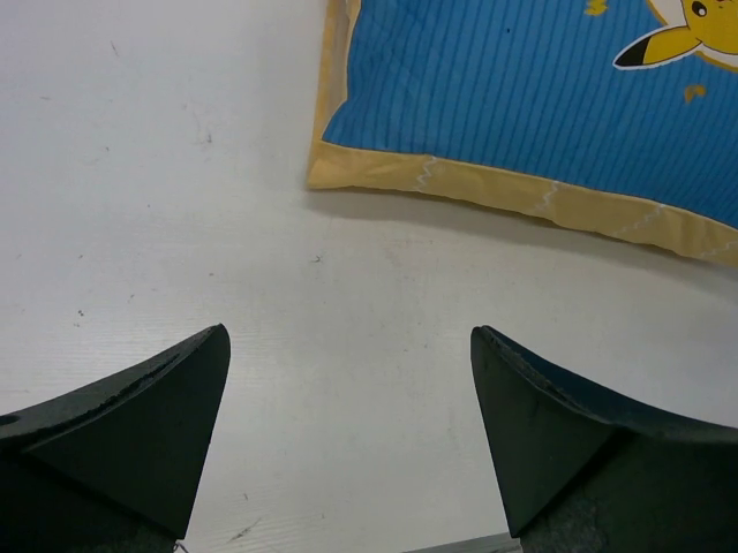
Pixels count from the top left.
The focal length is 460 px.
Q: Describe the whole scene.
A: A blue striped cloth item with a yellow border lies on a pale, scuffed surface, reaching out of view at the top and right. Part of a yellow cartoon character with a black-tipped ear is printed on it. Two dark gripper fingers come in from the lower left and lower right, with nothing between them.
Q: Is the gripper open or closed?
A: The gripper is open.
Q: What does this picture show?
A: It shows two dark gripper fingers over a pale, marked surface, with a blue and yellow cloth item printed with a cartoon character nearby.
Q: Are the camera and the point at (725, 232) less than 20 centimeters apart? (Y/N)
A: N
